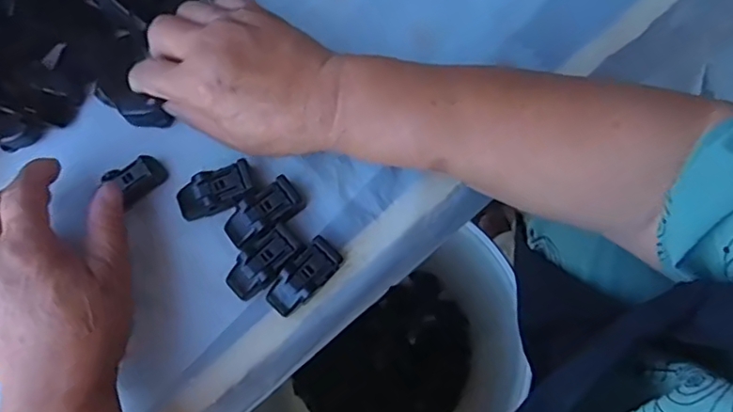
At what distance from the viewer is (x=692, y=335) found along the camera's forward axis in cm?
25.5

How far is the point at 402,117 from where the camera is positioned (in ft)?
1.04

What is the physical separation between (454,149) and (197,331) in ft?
0.60

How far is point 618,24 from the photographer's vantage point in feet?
1.30

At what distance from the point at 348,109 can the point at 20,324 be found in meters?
0.20

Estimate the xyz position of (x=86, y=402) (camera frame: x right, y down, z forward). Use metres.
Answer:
(-0.135, 0.095, 0.284)

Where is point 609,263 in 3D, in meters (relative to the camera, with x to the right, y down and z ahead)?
(0.167, 0.040, 0.402)

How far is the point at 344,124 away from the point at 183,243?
0.13m

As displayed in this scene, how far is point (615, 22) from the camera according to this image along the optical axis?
396 millimetres

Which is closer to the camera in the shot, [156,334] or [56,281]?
[56,281]

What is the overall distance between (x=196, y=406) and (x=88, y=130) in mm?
190

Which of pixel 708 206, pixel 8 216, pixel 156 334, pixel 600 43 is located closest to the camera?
pixel 708 206

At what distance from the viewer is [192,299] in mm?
353

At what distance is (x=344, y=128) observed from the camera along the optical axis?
324 millimetres

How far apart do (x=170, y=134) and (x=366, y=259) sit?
0.15 metres

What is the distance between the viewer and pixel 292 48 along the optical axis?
326 millimetres

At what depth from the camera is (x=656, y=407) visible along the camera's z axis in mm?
248

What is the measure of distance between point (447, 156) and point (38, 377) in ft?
0.77

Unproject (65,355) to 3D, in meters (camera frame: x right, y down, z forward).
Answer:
(-0.146, 0.072, 0.285)

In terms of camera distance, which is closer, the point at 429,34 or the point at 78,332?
the point at 78,332

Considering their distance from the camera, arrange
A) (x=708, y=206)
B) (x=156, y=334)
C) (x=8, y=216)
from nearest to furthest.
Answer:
(x=708, y=206) → (x=8, y=216) → (x=156, y=334)

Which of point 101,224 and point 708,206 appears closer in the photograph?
point 708,206

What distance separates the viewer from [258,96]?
12.49 inches
